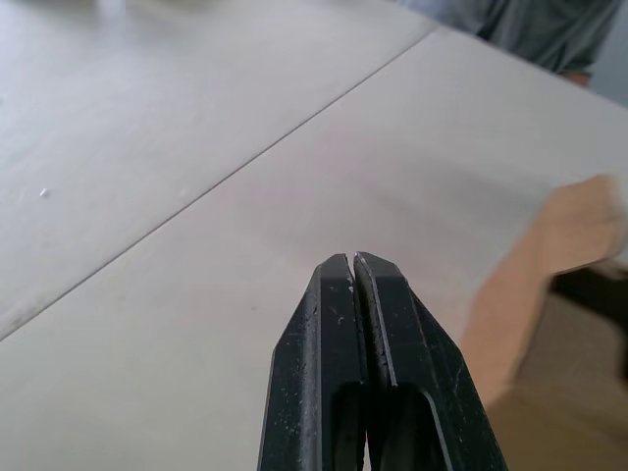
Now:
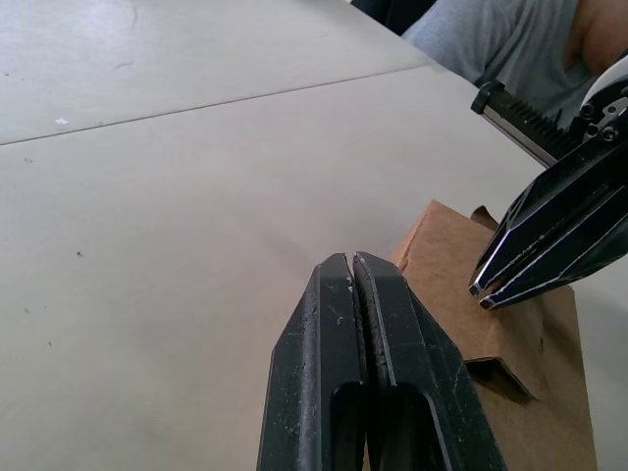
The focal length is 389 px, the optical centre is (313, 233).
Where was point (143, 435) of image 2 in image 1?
hidden
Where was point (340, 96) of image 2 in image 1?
[373, 96]
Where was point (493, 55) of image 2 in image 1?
[492, 2]
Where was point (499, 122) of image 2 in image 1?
moved
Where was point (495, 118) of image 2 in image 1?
moved
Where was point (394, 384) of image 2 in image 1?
on the gripper
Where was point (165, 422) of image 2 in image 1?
hidden
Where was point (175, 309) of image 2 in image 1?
hidden
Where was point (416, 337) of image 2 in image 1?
on the gripper
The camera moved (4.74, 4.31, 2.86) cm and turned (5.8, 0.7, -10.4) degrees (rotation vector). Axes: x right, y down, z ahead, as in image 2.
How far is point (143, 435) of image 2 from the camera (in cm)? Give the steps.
Match in image 1: hidden, so can't triangulate
Depth ≈ 11.4 cm
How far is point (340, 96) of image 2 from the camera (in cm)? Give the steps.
Match in image 1: (373, 96)
Lens distortion: small
Without the rotation = (373, 96) rotated by (-5.8, -0.7, 10.4) degrees = (386, 151)
Parallax in y = 151 - 96 = 55 px
Pixels from centre = 151 - 233 = -82 px
Depth = (focal length · move down - pixels from centre · move ahead) / parallax = (389 · 4.31 - (-82) · 2.86) / 55 = (1676.59 - (-234.52)) / 55 = 1911.11 / 55 = 34.7 cm
